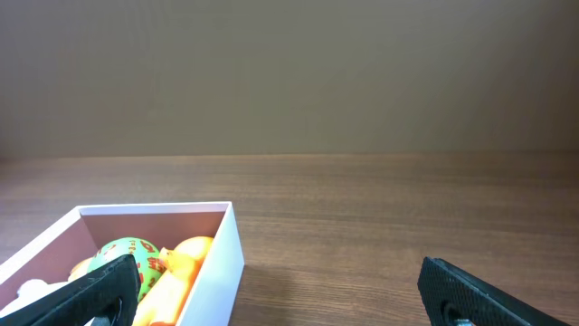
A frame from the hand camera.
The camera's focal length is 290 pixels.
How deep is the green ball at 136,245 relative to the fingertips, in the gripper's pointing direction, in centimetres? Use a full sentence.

Looking down the gripper's axis, the fingertips are behind the green ball at 136,245 by 14.3 centimetres.

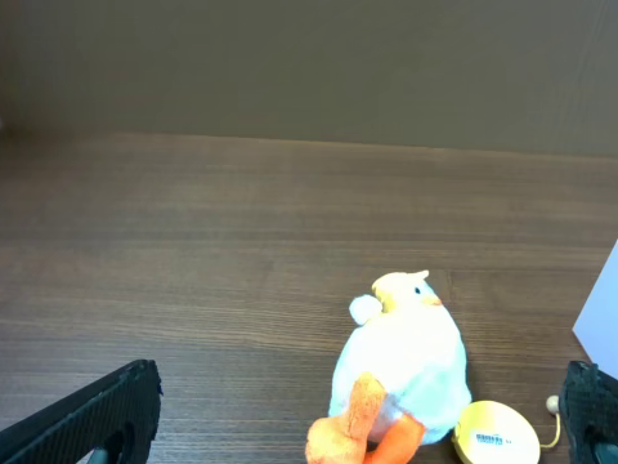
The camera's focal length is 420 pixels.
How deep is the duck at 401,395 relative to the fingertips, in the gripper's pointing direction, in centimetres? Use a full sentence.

Looking down the gripper's axis, the fingertips are behind the duck at 401,395 by 8.5 centimetres.

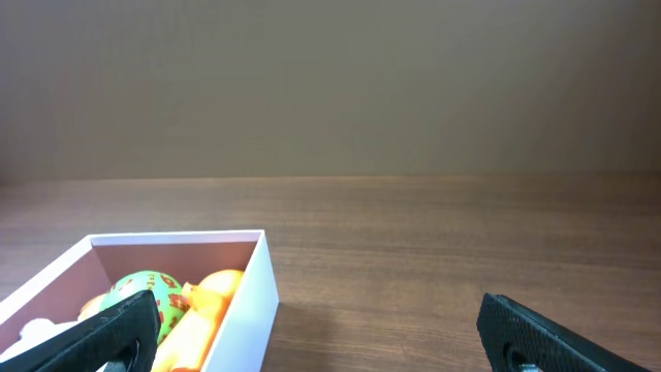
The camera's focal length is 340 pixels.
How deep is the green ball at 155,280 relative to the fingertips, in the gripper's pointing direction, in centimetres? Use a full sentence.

Looking down the gripper's axis, the fingertips are behind the green ball at 155,280 by 14.3 centimetres.

